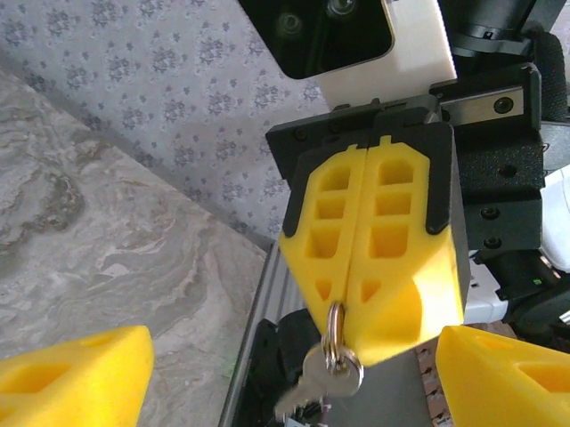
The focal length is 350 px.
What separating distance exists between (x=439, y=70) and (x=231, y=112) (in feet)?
1.788

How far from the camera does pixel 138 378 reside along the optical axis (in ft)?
0.284

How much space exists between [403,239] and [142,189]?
1.880 ft

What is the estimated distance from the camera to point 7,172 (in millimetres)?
452

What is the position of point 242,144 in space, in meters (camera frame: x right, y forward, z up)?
(-0.088, 0.657, 0.131)

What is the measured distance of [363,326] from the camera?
0.083 m

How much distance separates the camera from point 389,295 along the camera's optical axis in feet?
0.277

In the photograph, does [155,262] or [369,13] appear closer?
[369,13]

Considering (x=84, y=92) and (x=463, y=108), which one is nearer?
(x=463, y=108)

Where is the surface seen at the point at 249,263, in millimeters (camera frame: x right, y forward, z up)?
(-73, 645, -92)

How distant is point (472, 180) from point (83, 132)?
63.5 centimetres

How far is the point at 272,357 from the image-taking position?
17.76 inches

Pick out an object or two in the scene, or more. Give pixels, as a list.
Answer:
- key ring (335, 342)

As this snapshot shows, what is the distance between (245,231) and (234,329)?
10.56 inches

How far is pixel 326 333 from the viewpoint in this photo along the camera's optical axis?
0.086 metres

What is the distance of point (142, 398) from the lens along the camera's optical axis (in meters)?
0.089

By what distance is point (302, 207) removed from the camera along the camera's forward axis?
11.3cm

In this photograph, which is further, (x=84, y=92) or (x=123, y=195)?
(x=84, y=92)
